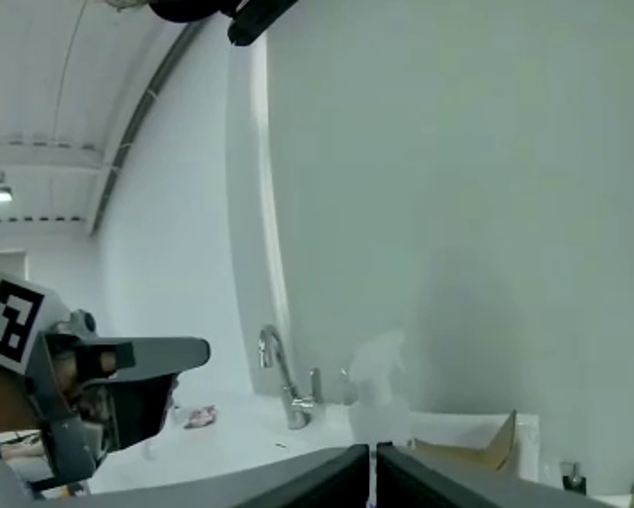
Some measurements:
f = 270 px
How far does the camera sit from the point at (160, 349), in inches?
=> The depth is 7.5 in.
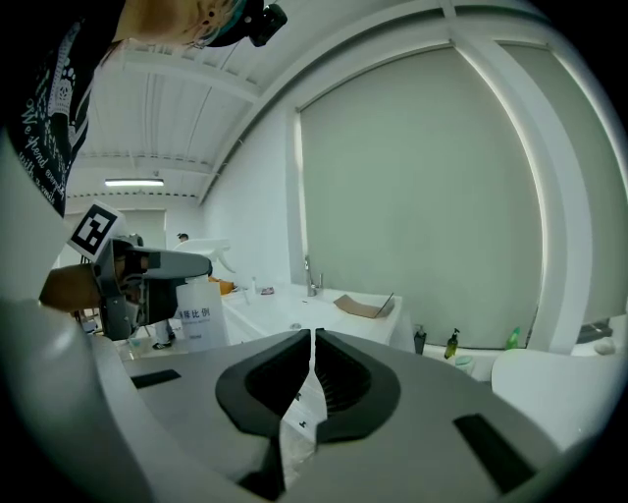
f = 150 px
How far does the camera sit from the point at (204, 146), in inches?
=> The depth is 69.4 in.
